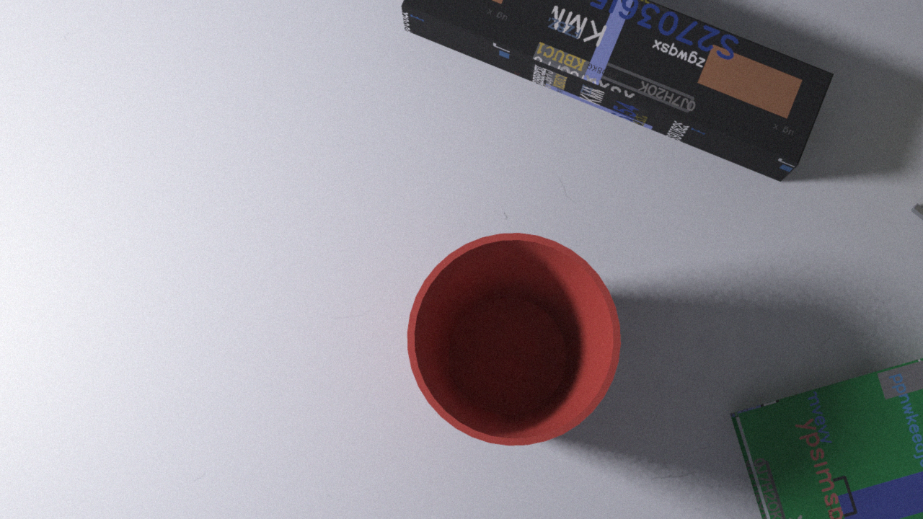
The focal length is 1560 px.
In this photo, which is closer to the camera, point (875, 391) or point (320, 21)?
point (875, 391)

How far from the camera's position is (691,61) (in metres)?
0.713

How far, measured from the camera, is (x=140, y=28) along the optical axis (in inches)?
29.84

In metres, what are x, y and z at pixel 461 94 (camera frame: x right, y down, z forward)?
(0.000, -0.080, 0.753)

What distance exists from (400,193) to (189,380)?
13.3 centimetres

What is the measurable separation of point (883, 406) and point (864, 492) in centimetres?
4.0

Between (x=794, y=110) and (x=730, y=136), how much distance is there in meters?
0.032

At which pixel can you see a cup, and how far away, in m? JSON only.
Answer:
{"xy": [513, 339], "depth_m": 0.732}

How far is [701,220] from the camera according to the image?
74.4 centimetres

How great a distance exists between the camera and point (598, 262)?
29.19 inches

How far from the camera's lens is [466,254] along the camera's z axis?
25.43 inches

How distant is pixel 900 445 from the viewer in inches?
27.89

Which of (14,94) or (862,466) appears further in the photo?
(14,94)

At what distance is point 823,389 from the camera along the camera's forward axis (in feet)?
2.336

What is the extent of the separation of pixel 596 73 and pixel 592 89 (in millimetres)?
12

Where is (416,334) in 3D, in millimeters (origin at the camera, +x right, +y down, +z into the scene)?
(-19, 31, 642)

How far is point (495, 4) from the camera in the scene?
2.351ft
